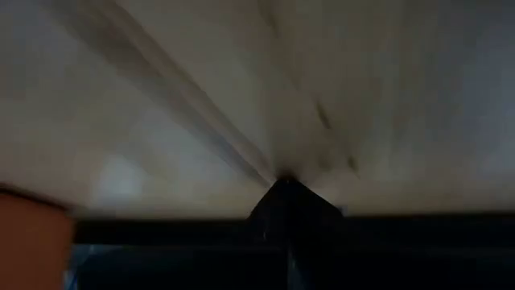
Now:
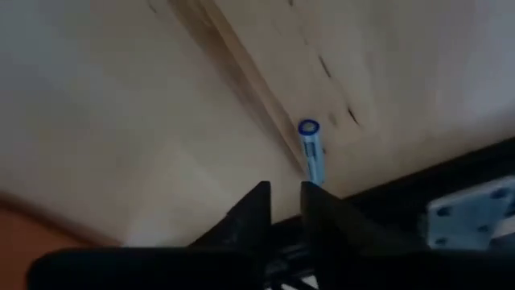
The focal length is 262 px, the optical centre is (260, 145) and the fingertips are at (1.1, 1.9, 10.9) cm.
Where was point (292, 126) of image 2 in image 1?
[267, 164]
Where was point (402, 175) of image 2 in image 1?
[401, 214]
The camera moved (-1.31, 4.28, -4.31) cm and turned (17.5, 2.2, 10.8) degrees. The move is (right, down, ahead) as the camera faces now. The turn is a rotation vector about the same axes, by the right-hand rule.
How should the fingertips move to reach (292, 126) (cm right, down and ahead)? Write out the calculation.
Same point in image 1: (267, 164)
Lens distortion: small
Corrected for the turn = (267, 164) rotated by (-17.5, -2.2, -10.8) degrees = (269, 248)
Parallax in y = 248 - 126 = 122 px
Pixels from centre = 248 - 145 = 103 px
Depth = (focal length * move down - pixels from centre * move ahead) / parallax = (262 * 4.28 - 103 * (-4.31)) / 122 = (1121.36 - (-443.93)) / 122 = 1565.29 / 122 = 12.8 cm
Right of the camera = (x - centre x) * depth / focal length = (292 - 260) * 12.8 / 262 = 1.6 cm
Down from the camera = (y - centre y) * depth / focal length = (126 - 145) * 12.8 / 262 = -0.9 cm
From the fingertips = (right, down, depth) - fingertips = (1.6, -0.9, 12.8) - (1.1, 1.9, 10.9) = (0.5, -2.8, 1.9) cm
Would the fingertips close on that exact spot? no
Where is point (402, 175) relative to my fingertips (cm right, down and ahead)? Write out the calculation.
Same point in image 1: (401, 214)
Lens distortion: small
Corrected for the turn = (401, 214) rotated by (-17.5, -2.2, -10.8) degrees = (424, 275)
Parallax in y = 275 - 175 = 100 px
Pixels from centre = 275 - 145 = 130 px
Depth = (focal length * move down - pixels from centre * move ahead) / parallax = (262 * 4.28 - 130 * (-4.31)) / 100 = (1121.36 - (-560.3)) / 100 = 1681.66 / 100 = 16.8 cm
Right of the camera = (x - centre x) * depth / focal length = (402 - 260) * 16.8 / 262 = 9.1 cm
Down from the camera = (y - centre y) * depth / focal length = (175 - 145) * 16.8 / 262 = 1.9 cm
From the fingertips = (right, down, depth) - fingertips = (9.1, 1.9, 16.8) - (1.1, 1.9, 10.9) = (8.0, 0.0, 5.9) cm
Would the fingertips close on that exact spot? no
